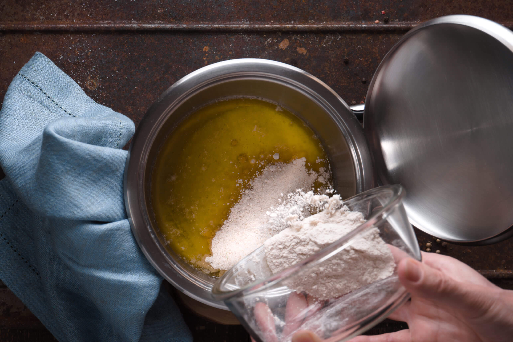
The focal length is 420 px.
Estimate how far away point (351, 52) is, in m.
0.428
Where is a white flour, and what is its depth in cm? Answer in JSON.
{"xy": [339, 265], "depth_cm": 27.3}
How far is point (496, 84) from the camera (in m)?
0.315
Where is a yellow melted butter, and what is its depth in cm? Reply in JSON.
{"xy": [221, 167], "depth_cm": 40.3}
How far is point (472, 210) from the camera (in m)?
0.354
